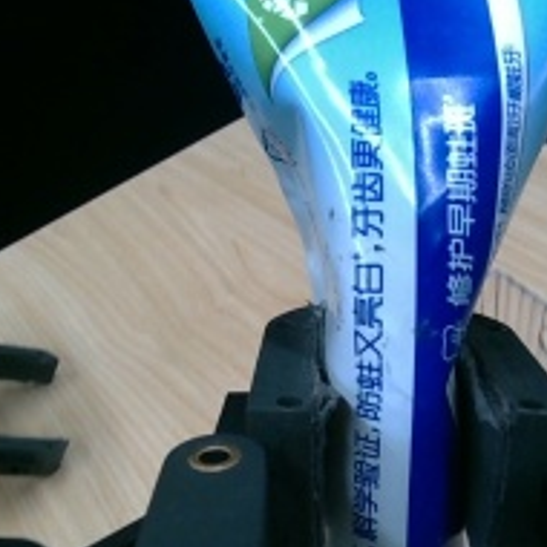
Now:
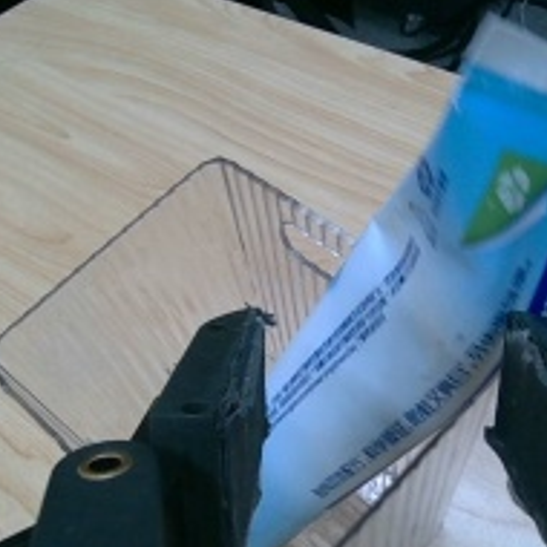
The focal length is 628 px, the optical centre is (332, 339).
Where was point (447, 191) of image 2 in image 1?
moved
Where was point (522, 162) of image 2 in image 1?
moved
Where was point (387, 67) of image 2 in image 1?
out of view
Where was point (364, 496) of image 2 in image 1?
out of view
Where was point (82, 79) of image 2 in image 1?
hidden
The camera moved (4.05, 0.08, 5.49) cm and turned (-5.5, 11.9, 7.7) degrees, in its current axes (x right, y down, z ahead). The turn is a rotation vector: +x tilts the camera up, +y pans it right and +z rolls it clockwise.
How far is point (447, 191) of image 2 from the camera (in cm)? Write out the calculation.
In image 1: it moved, so can't triangulate
Estimated depth ≈ 11.4 cm
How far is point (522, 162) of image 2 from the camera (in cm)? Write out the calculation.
In image 1: it moved, so can't triangulate
Estimated depth ≈ 10.6 cm
